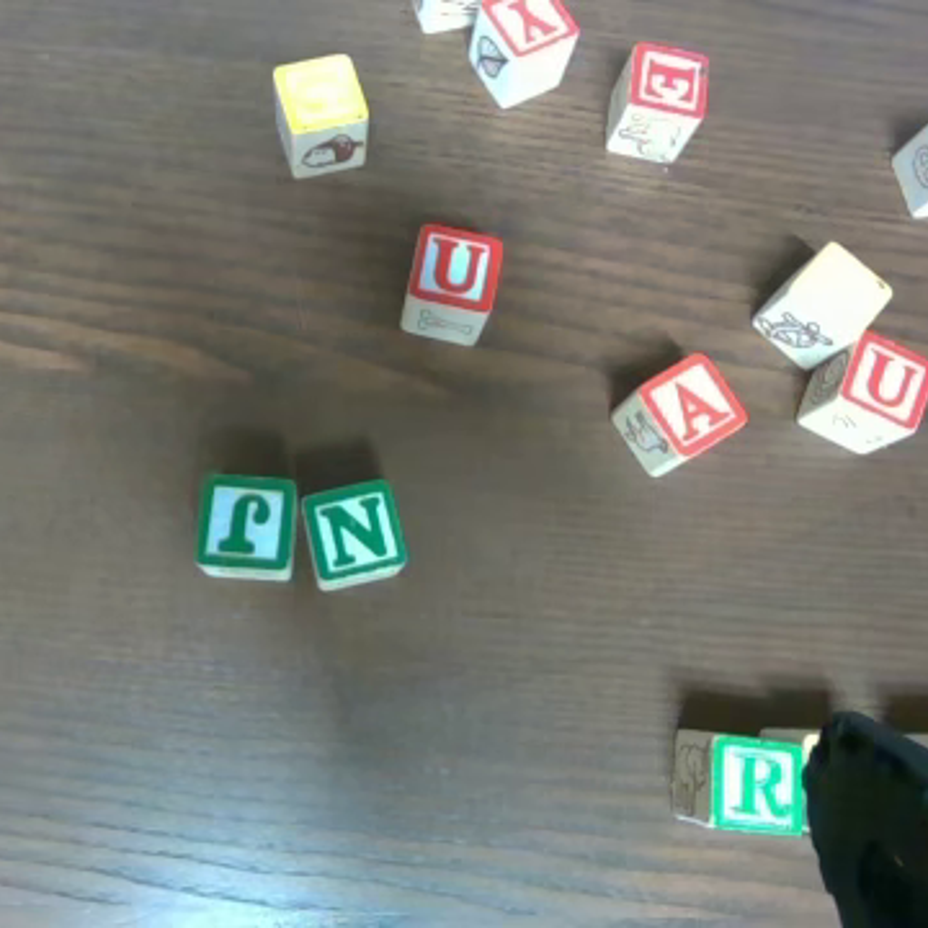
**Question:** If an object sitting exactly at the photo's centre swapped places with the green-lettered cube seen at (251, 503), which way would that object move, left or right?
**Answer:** Left

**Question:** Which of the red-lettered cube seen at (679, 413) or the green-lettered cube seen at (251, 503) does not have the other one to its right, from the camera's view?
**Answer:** The red-lettered cube

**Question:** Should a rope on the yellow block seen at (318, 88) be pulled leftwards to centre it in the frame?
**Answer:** No

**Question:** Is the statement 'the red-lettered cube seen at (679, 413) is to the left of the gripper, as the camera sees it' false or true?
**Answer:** False

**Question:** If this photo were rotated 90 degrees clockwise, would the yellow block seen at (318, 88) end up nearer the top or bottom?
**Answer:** Top

